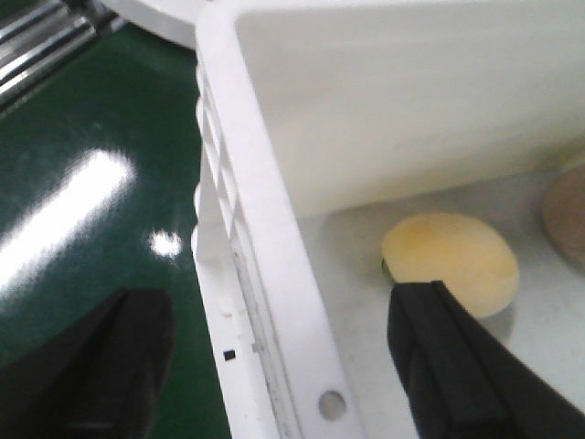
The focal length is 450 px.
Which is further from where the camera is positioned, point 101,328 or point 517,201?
point 517,201

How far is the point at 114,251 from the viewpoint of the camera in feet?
1.165

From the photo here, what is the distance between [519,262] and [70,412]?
38.5 cm

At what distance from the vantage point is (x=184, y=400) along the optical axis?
297mm

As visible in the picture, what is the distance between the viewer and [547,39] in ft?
0.722

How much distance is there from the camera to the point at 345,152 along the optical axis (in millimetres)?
280

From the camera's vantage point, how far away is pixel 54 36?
43.2 centimetres

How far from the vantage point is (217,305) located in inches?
12.40

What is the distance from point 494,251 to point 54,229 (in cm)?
32.5

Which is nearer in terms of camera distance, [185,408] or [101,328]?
[101,328]

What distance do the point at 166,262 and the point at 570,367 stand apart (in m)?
0.316

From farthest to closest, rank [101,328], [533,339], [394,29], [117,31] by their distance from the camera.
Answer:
[117,31], [533,339], [394,29], [101,328]

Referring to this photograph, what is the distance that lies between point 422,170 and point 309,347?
10.73 inches

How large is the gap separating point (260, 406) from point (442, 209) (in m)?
0.223

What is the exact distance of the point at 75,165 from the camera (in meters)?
0.381

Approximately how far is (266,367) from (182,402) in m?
0.202

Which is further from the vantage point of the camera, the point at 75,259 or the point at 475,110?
the point at 75,259

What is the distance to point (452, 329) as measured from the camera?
0.088 meters

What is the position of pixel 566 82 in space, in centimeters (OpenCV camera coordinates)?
(17.0, -7.0, 27.3)

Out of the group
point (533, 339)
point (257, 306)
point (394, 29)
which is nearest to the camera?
point (257, 306)

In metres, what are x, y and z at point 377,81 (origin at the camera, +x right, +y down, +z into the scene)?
(0.045, -0.055, 0.212)

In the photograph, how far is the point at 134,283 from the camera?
34.2 cm

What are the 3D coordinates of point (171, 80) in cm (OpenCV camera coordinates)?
(-10.6, -11.4, 43.1)
